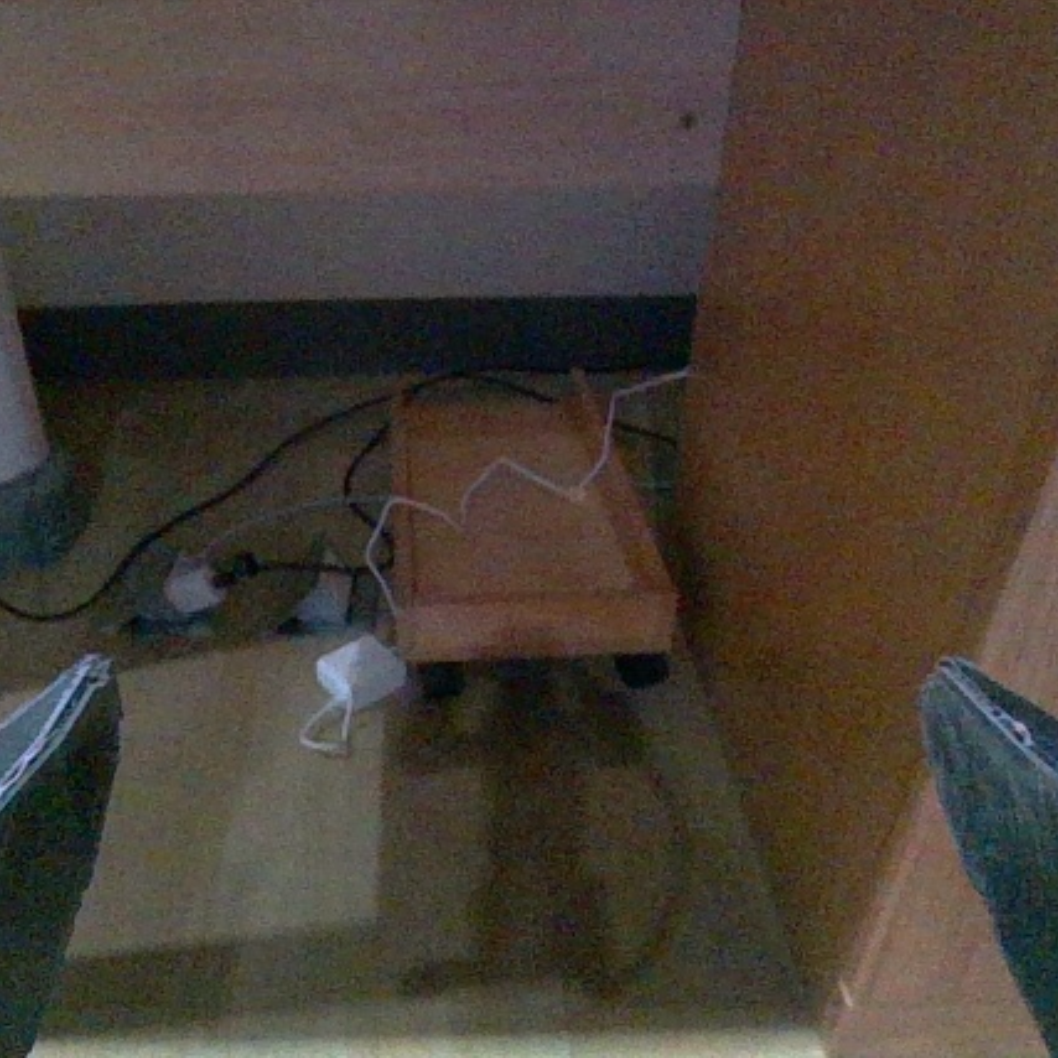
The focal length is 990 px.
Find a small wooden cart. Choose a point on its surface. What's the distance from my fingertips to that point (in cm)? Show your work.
Where the fingertips would meet: at (509, 696), depth ~ 10.0 cm
Small wooden cart: at (529, 524), depth ~ 103.8 cm
Ahead = object depth - fingertip depth = 103.8 - 10.0 = 93.8 cm
Right of the fingertips ~ 9.4 cm
Down from the fingertips ~ 2.9 cm
Distance = sqrt(ahead**2 + right**2 + down**2) = sqrt(93.8**2 + 9.4**2 + 2.9**2) = 94.3 cm
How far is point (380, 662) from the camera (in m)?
0.90
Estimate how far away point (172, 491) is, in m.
1.19
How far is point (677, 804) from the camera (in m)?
0.79
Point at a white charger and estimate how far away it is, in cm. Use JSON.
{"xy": [360, 672], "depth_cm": 88.5}
